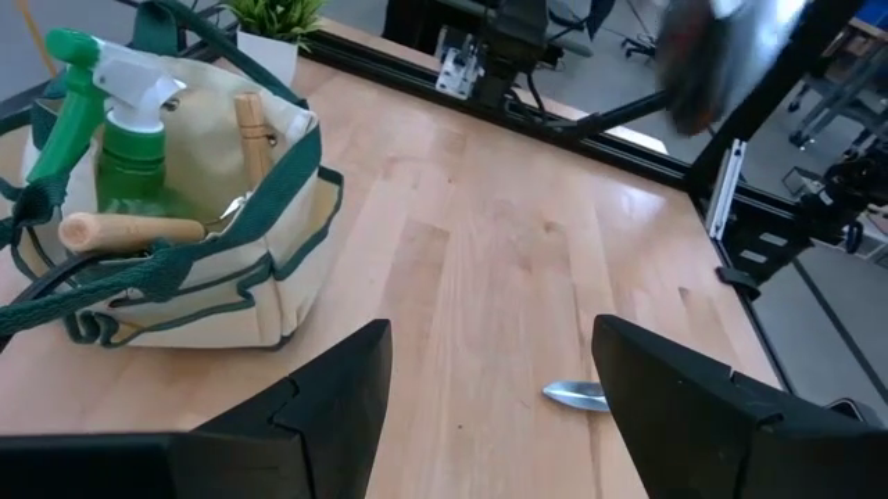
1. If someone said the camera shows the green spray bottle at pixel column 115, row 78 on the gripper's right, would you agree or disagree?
Disagree.
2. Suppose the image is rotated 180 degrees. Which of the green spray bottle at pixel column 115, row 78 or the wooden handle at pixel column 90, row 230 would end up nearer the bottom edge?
The green spray bottle.
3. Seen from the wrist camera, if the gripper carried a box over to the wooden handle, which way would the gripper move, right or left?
Left.
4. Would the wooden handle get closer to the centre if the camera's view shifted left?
Yes.
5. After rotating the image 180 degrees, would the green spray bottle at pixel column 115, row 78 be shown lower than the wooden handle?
Yes.
